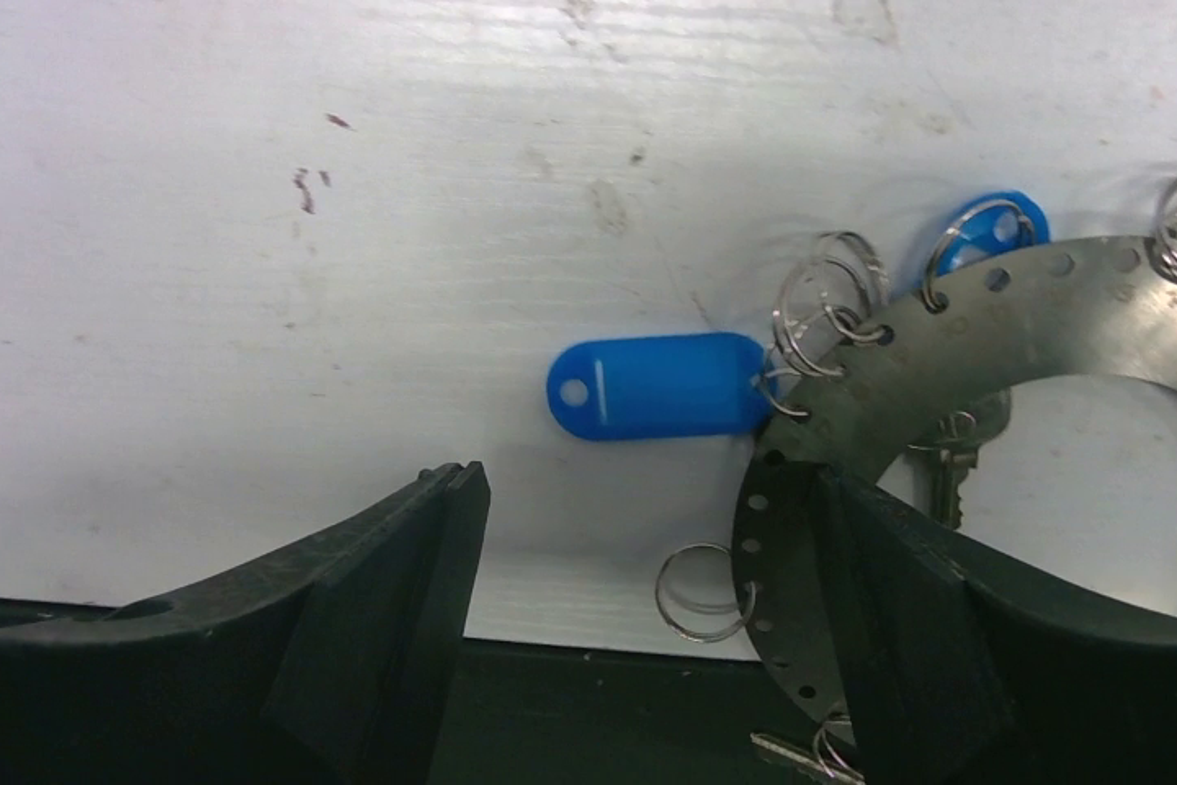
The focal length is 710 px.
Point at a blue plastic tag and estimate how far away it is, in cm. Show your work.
Location: (633, 388)
Edges: (546, 392), (752, 382)
Size in pixels = √((752 - 546)² + (392 - 382)²) = 206 px
Physical size ≈ 4.4 cm
Distance = focal length · physical size / size in pixels = 710 · 4.4 / 206 = 15.2 cm
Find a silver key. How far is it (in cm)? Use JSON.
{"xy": [970, 426], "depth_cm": 14.9}
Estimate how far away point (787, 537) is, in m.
0.160
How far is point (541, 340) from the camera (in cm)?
15.2
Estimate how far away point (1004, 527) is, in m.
0.161
